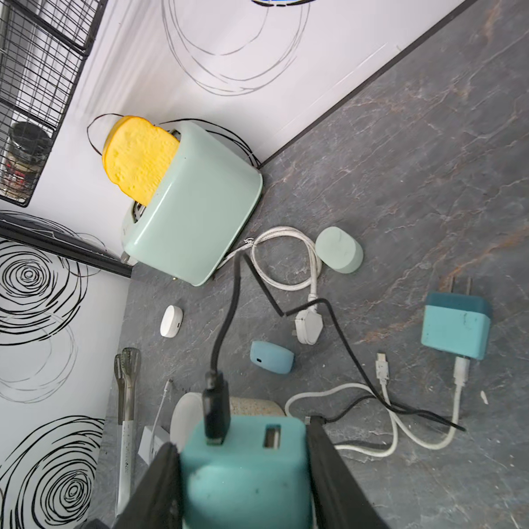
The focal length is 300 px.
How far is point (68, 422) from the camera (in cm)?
74.8
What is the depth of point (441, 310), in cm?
26.6
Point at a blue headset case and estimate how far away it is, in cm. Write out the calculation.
Position in the image: (272, 357)
Edges: (250, 350), (293, 364)
Apparent span = sqrt((293 - 250)^2 + (364 - 350)^2) = 45 px
Actual span: about 5.7 cm
Depth = focal length * actual span / apparent span = 300 * 5.7 / 45 = 38.0 cm
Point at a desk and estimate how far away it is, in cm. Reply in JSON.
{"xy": [512, 137], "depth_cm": 29.7}
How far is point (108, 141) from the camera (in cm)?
46.0
